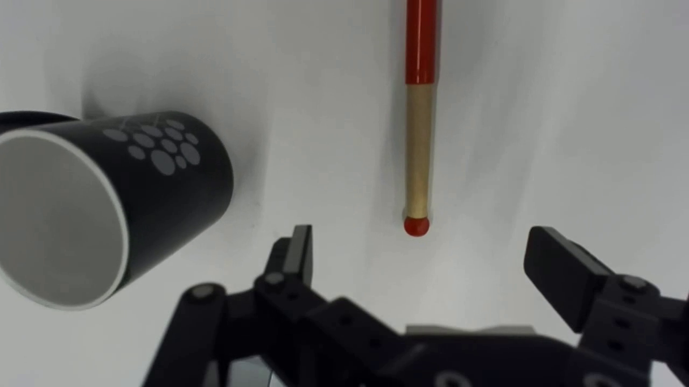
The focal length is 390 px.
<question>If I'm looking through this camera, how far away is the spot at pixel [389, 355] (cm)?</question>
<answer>8.1 centimeters</answer>
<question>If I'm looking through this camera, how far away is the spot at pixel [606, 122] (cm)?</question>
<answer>20.5 centimeters</answer>
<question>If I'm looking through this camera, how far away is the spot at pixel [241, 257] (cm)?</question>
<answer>26.7 centimeters</answer>
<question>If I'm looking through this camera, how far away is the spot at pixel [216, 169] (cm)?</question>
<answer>23.1 centimeters</answer>
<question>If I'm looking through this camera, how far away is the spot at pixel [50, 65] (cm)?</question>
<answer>25.7 centimeters</answer>
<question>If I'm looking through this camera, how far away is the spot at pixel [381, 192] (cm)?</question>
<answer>23.7 centimeters</answer>
